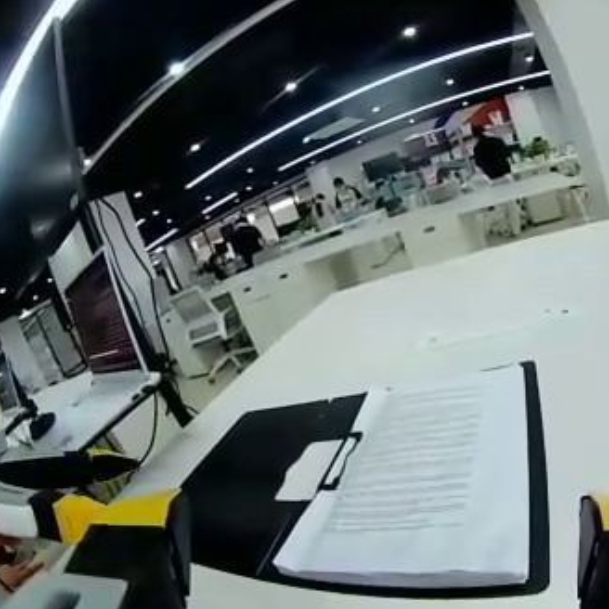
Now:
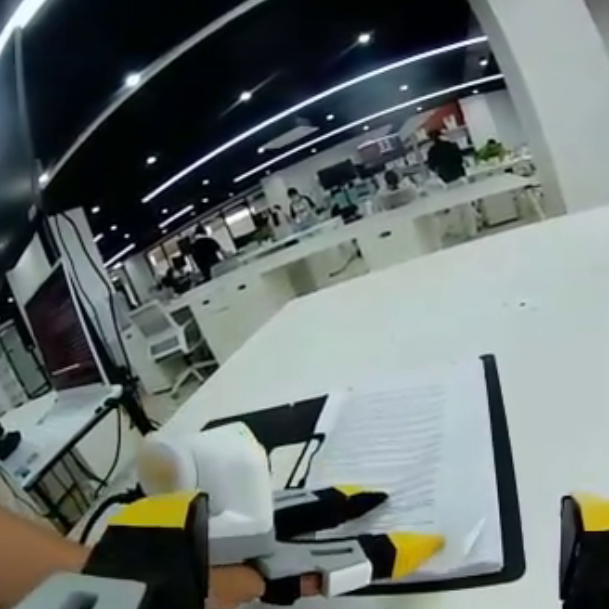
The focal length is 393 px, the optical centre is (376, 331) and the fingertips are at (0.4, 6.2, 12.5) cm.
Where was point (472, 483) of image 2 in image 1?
[505, 486]
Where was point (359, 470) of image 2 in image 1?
[394, 470]
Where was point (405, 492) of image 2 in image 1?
[438, 494]
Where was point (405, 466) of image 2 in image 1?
[440, 468]
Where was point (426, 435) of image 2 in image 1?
[462, 437]
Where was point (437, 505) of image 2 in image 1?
[468, 508]
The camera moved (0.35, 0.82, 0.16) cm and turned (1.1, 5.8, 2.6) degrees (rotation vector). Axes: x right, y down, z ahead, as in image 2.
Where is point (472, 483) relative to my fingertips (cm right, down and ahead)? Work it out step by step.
Same point in image 1: (505, 486)
Lens distortion: too large to triangulate
Depth: about 29.9 cm
Right of the camera: about 7.9 cm
Down from the camera: about 12.5 cm
Offset = (right, down, depth) - fingertips = (7.9, 12.5, 29.9) - (0.4, 6.2, 12.5) = (7.5, 6.3, 17.4) cm
If I closed now, would that point be between the fingertips? no
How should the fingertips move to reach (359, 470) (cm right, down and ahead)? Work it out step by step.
Same point in image 1: (394, 470)
Lens distortion: small
With the camera's turn undone = (394, 470) rotated by (-1.1, -5.8, -2.6) degrees = (361, 478)
Disparity in y = 478 - 470 = 8 px, too small to triangulate
Depth: about 37.0 cm
Right of the camera: about -1.7 cm
Down from the camera: about 13.8 cm
Offset = (right, down, depth) - fingertips = (-1.7, 13.8, 37.0) - (0.4, 6.2, 12.5) = (-2.1, 7.6, 24.5) cm
If I closed now, would that point be between the fingertips? no
